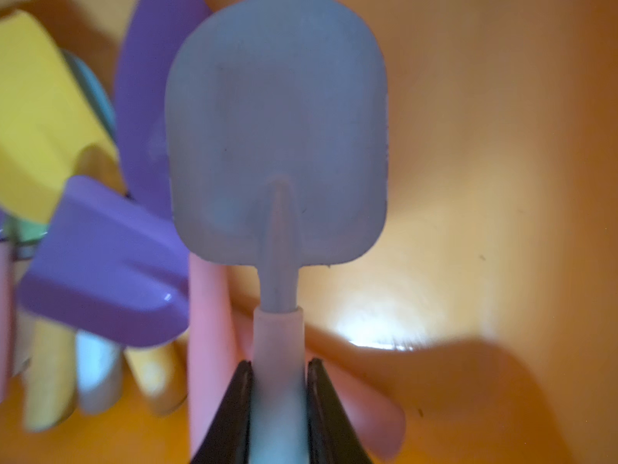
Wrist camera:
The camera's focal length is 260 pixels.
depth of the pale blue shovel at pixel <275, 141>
Approx. 86 mm.
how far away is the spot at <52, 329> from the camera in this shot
Approx. 148 mm.
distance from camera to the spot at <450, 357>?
Approx. 136 mm.
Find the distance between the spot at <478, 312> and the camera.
Approx. 129 mm.
